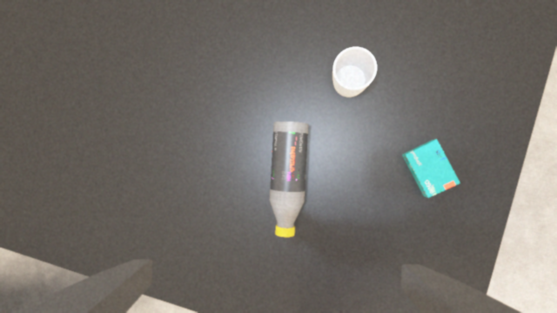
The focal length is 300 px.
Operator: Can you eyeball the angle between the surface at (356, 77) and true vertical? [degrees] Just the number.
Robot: 90
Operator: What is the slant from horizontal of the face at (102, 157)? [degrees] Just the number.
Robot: 0
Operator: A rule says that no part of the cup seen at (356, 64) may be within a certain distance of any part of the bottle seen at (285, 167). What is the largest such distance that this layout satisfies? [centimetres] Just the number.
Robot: 6.9
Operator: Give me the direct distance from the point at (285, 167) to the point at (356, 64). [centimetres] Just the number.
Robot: 19.9
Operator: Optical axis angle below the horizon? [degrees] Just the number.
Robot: 82
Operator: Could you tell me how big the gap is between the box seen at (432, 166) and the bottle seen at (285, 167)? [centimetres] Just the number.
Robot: 15.0
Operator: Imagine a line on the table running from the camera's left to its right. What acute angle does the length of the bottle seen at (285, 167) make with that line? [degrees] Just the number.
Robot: 87
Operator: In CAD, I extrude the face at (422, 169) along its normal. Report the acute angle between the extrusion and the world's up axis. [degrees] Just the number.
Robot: 0
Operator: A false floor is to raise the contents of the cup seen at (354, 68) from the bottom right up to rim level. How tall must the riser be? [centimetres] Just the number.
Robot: 7.2
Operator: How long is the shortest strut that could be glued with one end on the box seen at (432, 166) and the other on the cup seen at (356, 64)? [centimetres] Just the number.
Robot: 11.8
